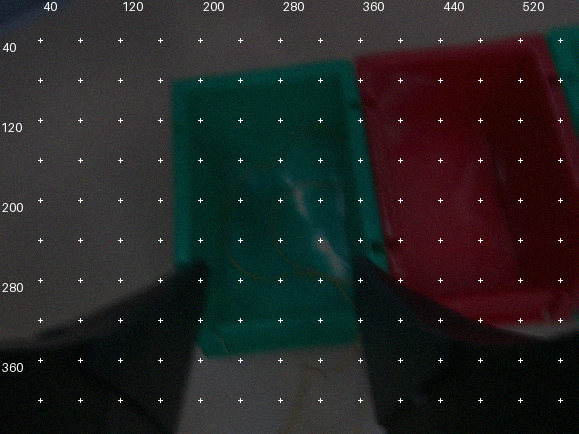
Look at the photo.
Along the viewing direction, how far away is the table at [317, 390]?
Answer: 25.8 cm
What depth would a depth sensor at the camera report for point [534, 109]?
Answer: 22.4 cm
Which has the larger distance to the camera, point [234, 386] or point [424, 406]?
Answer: point [234, 386]
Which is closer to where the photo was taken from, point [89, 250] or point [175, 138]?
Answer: point [175, 138]
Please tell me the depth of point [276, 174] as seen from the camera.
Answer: 29.4 cm
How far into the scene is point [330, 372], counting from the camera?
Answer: 26.0 cm
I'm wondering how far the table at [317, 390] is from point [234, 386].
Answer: 6.1 cm
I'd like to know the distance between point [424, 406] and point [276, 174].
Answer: 23.8 cm
